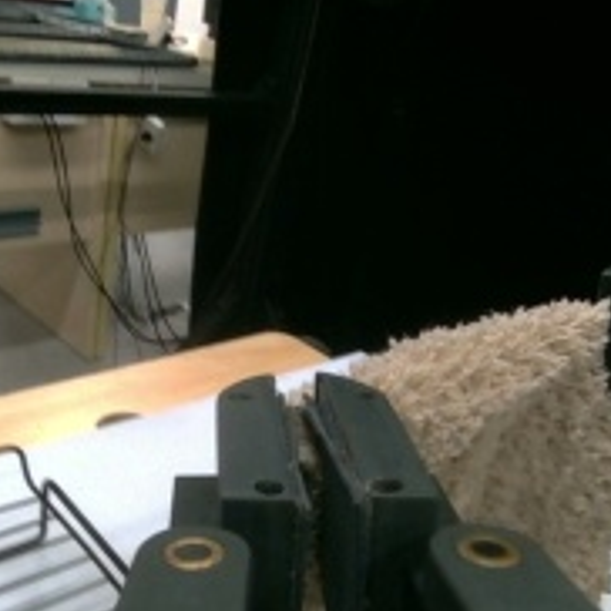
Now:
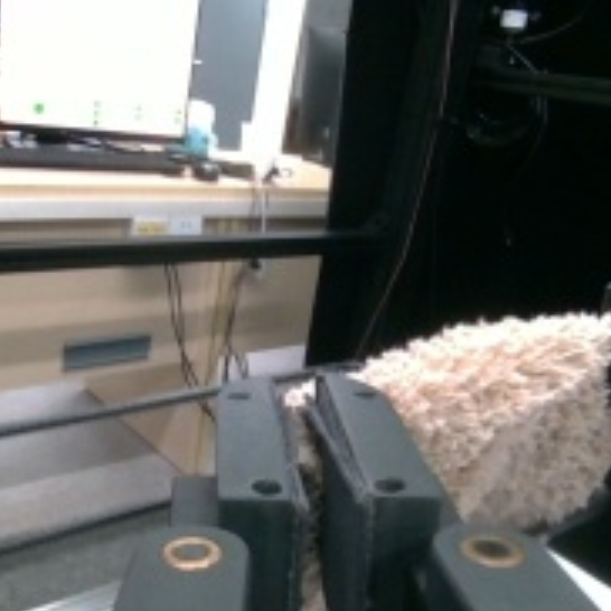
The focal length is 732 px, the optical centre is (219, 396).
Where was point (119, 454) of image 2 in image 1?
[16, 337]
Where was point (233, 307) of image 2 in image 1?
[124, 182]
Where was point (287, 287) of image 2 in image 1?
[178, 162]
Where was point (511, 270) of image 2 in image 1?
[400, 141]
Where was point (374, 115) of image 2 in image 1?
out of view
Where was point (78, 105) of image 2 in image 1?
out of view
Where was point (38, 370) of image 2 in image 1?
out of view
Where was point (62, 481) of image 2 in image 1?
out of view
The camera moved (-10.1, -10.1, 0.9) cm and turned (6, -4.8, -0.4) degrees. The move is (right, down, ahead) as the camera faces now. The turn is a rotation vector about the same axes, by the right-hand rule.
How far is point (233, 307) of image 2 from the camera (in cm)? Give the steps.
Same point in image 1: (124, 182)
Lens distortion: small
With the camera's turn undone = (124, 182) rotated by (-6, 4.8, 0.4) degrees = (189, 264)
Disparity in x = 189 - 233 = -44 px
Pixels from centre = 189 - 219 = -30 px
Depth = (focal length * move right - pixels from centre * move ahead) / disparity = (732 * (-10.1) - (-30) * 0.9) / (-44) = (-7393.2 - (-27)) / (-44) = -7366.2 / (-44) = 167.4 cm
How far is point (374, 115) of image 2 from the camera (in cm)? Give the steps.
Same point in image 1: out of view, so can't triangulate
Estimated depth: about 132.8 cm
